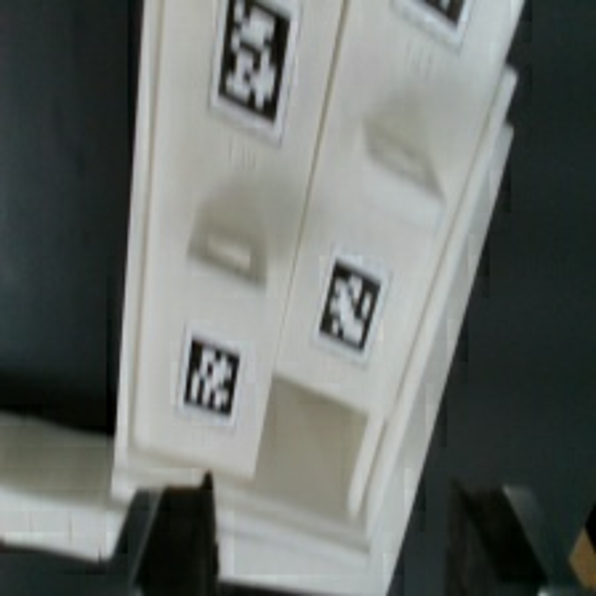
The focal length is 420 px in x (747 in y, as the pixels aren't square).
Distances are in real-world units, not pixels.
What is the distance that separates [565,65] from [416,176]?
11.2 cm

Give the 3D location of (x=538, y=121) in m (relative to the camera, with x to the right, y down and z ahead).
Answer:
(0.117, -0.048, 0.208)

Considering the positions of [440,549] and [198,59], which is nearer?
[198,59]

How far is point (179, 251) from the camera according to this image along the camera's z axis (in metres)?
0.157

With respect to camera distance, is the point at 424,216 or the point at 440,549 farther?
the point at 440,549

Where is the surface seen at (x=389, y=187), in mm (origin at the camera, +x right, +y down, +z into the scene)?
(29, -19, 138)

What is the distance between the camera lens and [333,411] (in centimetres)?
21.9

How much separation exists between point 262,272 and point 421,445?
11.9cm

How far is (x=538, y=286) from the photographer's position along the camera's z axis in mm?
237

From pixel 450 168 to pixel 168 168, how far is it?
0.100m

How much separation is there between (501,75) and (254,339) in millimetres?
104

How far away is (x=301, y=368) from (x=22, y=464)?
16.1 centimetres

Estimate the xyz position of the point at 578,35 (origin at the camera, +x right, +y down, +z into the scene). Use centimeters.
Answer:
(13.0, -6.8, 19.7)

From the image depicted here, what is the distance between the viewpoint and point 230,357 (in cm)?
17.0

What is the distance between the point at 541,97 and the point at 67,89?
0.733 feet

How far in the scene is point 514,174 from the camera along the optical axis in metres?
0.216

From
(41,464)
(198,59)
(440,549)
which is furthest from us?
(440,549)

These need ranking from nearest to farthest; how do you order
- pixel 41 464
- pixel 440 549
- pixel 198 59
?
pixel 198 59 < pixel 41 464 < pixel 440 549

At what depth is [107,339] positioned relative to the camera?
0.234 metres

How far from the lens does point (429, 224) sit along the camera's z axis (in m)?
0.142

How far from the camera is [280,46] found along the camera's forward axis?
136mm

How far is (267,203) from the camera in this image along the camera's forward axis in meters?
0.153
